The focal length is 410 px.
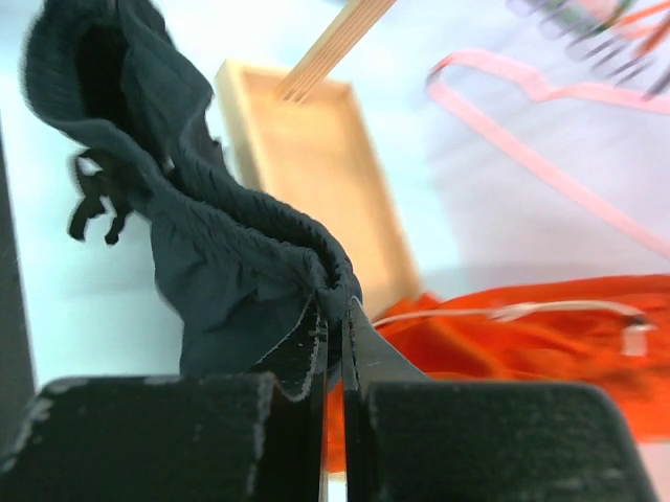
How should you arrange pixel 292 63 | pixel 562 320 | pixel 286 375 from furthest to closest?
1. pixel 292 63
2. pixel 562 320
3. pixel 286 375

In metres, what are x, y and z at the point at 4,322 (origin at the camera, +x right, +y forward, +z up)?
(-0.312, 0.377, -0.064)

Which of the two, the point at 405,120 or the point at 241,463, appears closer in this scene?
the point at 241,463

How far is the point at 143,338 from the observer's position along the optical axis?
1.418 ft

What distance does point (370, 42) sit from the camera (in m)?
0.888

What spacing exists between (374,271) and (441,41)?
51.5cm

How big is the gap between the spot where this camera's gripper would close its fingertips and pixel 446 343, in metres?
0.220

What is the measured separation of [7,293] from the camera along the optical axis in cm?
38.5

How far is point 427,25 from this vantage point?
0.853 metres

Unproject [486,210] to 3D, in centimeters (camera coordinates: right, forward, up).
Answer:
(28.1, 78.4, 8.3)

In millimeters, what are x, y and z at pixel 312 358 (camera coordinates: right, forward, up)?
(-6, 86, -22)

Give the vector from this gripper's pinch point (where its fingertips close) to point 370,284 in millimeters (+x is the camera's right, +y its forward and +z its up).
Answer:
(49, 500, -33)

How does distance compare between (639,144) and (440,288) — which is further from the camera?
(440,288)

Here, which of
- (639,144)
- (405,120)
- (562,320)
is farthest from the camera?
(405,120)

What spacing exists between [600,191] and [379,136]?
39.2cm

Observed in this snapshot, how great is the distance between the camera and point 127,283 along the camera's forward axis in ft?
1.442

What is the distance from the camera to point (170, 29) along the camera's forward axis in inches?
22.87

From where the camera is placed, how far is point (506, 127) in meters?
0.743

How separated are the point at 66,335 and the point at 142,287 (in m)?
0.085

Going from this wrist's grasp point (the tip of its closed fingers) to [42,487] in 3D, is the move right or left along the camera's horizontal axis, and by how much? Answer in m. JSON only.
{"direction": "left", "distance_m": 0.020}

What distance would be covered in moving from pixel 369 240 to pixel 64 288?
43.0 cm

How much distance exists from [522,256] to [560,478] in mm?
772

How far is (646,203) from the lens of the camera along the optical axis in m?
0.592

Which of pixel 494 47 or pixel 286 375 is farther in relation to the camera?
pixel 494 47

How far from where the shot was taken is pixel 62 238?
1.365 ft

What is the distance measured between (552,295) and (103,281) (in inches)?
19.58

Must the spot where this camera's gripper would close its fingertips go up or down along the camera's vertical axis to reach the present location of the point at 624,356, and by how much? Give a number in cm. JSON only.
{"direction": "down", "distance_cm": 5.7}
